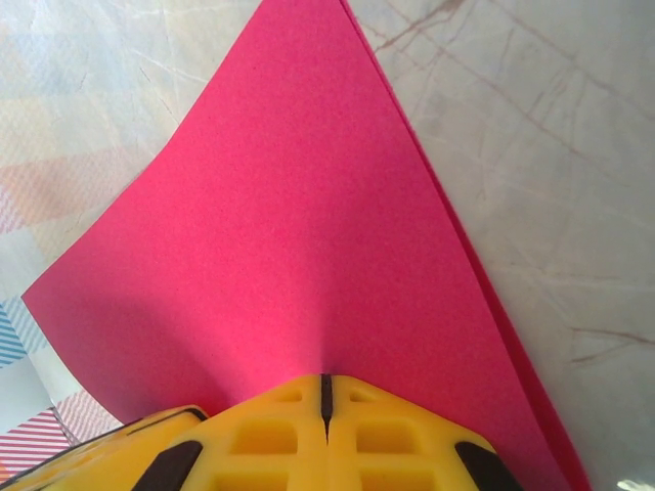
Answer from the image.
- Please estimate how far the point at <457, 443> lies from the paper at <308, 226>.
- 4.5 centimetres.
- Ranking the point at <199, 180> and the point at <298, 122> by distance from the camera, which comes out farther?
- The point at <199, 180>.
- Please tell me whether the paper at <308, 226> or the point at <81, 60> is farther from the camera.
- The point at <81, 60>.
